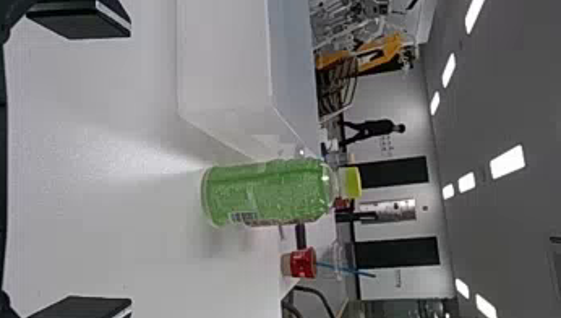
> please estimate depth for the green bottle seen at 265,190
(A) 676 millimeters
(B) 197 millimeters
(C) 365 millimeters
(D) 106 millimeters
C
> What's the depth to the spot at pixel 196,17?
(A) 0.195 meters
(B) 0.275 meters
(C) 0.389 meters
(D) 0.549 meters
C
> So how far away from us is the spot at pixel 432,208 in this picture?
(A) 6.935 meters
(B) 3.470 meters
A
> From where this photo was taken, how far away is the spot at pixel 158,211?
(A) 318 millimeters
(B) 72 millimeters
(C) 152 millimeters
A
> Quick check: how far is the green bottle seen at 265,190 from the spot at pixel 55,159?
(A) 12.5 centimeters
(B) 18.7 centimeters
B
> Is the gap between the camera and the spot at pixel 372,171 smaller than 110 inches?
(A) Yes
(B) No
B
